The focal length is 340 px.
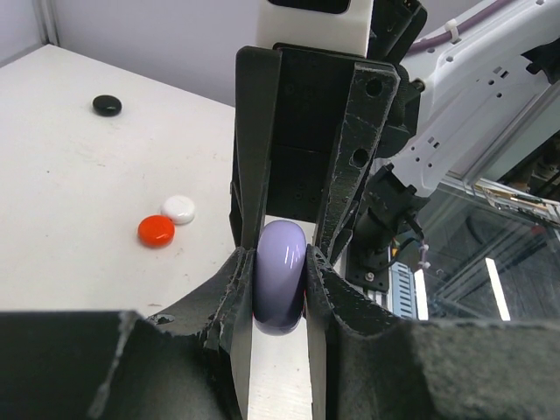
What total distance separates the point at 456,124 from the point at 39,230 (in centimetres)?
55.2

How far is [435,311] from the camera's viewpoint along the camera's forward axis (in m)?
0.531

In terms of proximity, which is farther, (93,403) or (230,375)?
(230,375)

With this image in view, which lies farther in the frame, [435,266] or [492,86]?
[435,266]

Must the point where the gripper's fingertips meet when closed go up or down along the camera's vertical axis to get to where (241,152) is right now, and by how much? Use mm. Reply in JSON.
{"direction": "up", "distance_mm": 47}

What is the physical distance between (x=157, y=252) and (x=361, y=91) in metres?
0.392

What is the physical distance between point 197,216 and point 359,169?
15.86 inches

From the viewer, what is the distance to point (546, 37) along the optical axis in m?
0.326

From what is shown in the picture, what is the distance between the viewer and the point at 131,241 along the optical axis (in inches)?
18.59

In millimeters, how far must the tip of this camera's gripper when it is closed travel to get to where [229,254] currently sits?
361

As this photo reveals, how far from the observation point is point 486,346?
0.103ft

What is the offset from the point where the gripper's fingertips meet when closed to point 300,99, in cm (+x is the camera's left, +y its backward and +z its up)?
(-1.0, -2.3, 7.5)

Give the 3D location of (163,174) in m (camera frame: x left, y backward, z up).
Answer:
(0.195, -0.569, 0.065)

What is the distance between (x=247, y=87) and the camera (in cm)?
16.0

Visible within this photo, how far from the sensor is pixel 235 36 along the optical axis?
2.277 ft

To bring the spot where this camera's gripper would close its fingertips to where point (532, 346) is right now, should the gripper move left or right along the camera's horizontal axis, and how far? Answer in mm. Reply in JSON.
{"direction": "right", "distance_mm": 23}

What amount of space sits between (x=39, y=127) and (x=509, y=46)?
66.6 centimetres

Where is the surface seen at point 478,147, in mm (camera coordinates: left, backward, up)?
(-438, -754, 146)

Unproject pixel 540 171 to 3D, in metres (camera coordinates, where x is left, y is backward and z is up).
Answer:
(-1.471, -1.920, 0.235)

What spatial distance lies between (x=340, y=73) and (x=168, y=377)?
152mm

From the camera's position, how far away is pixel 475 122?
414 mm

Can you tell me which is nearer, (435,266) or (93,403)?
(93,403)

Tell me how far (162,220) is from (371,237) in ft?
1.048

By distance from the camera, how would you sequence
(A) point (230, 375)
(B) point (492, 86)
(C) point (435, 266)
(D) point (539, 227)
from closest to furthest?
(A) point (230, 375)
(B) point (492, 86)
(C) point (435, 266)
(D) point (539, 227)

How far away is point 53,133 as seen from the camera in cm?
56.5

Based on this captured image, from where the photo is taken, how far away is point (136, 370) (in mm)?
38

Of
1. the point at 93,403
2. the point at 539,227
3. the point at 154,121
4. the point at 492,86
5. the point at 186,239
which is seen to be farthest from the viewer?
the point at 539,227
